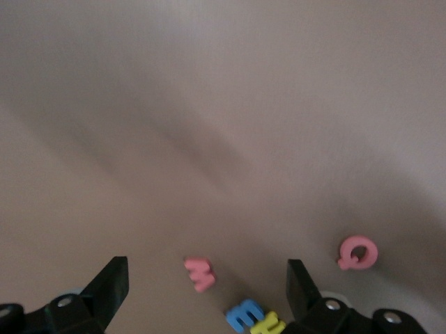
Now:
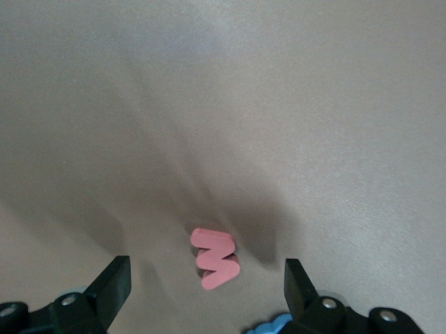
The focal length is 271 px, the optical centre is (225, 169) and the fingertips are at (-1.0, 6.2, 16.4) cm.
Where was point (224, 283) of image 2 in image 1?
[207, 287]
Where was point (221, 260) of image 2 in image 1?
[202, 275]
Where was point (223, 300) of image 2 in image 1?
[208, 296]
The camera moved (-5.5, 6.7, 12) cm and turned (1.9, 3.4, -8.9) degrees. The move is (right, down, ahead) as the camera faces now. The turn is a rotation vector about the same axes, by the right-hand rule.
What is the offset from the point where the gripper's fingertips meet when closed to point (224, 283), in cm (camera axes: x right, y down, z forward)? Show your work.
Same point in image 1: (207, 287)
Lens distortion: small
Without the rotation = (207, 287) rotated by (-1.9, -3.4, 8.9) degrees = (171, 293)
Parallax in x = 171 - 224 = -53 px
Pixels from centre = 171 - 225 = -54 px
Depth = (focal length * move right - pixels from centre * move ahead) / parallax = (271 * (-5.5) - (-54) * 12) / (-53) = (-1490.5 - (-648)) / (-53) = -842.5 / (-53) = 15.9 cm
Right of the camera = (x - centre x) * depth / focal length = (224 - 225) * 15.9 / 271 = -0.1 cm
Down from the camera = (y - centre y) * depth / focal length = (283 - 169) * 15.9 / 271 = 6.7 cm
Offset = (right, down, depth) - fingertips = (-0.1, 6.7, 15.9) - (-1.0, 6.2, 16.4) = (0.9, 0.5, -0.5) cm
Between the fingers? yes
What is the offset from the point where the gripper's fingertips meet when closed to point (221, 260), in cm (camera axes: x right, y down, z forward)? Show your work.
Same point in image 1: (202, 275)
Lens distortion: small
Without the rotation = (202, 275) rotated by (-1.9, -3.4, 8.9) degrees = (168, 280)
Parallax in x = 168 - 221 = -53 px
Pixels from centre = 168 - 225 = -57 px
Depth = (focal length * move right - pixels from centre * move ahead) / parallax = (271 * (-5.5) - (-57) * 12) / (-53) = (-1490.5 - (-684)) / (-53) = -806.5 / (-53) = 15.2 cm
Right of the camera = (x - centre x) * depth / focal length = (221 - 225) * 15.2 / 271 = -0.2 cm
Down from the camera = (y - centre y) * depth / focal length = (260 - 169) * 15.2 / 271 = 5.1 cm
Offset = (right, down, depth) - fingertips = (-0.2, 5.1, 15.2) - (-1.0, 6.2, 16.4) = (0.8, -1.1, -1.2) cm
Between the fingers? maybe
